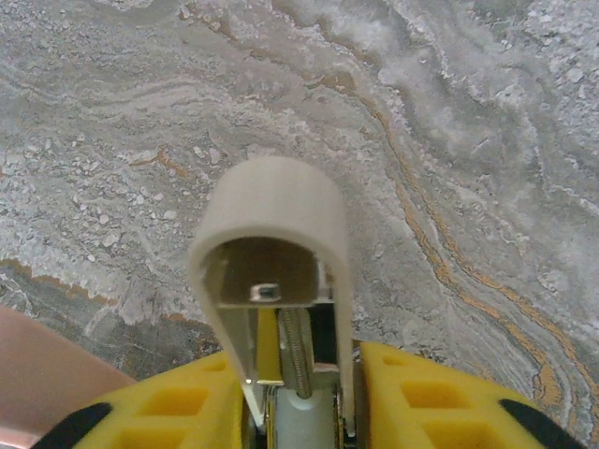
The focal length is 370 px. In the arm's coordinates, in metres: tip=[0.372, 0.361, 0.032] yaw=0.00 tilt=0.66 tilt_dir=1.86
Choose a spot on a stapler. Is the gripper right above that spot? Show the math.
Stapler: pixel (271, 215)
Where the gripper would land: (304, 363)
Error right in the picture ≈ 0.008 m, ignoring height (the point only appears left of the landing spot because of the viewpoint)
Error up in the picture ≈ 0.027 m
Picture right, in the arm's axes = (cos(yaw), sin(yaw)) = (cos(0.00), sin(0.00)) = (1.000, 0.000)
Picture up, in the arm's axes = (-sin(yaw), cos(yaw)) = (0.000, 1.000)
Move = error right × picture right + error up × picture up = 0.008 × (1.000, 0.000) + 0.027 × (0.000, 1.000) = (0.008, 0.027) m
Goal = tip + move = (0.372, 0.361) + (0.008, 0.027) = (0.380, 0.388) m
Length of the move = √(0.008² + 0.027²) = 0.028 m
Lined up (within 0.02 m)? 0.028 ≥ 0.02, so no
